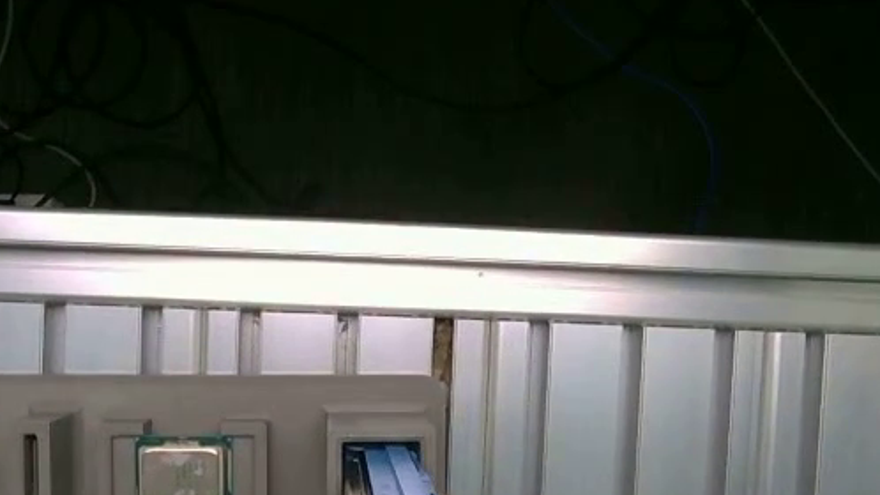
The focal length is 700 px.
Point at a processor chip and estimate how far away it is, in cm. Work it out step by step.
Pixel: (181, 471)
Endpoints: (138, 484), (228, 484)
Size in the image = 228 - 138 = 90 px
Real size: about 3.5 cm
Distance = focal length * real size / size in the image = 700 * 3.5 / 90 = 27.2 cm
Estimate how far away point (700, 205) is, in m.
1.131
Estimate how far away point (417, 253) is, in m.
0.289
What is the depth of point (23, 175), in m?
1.105
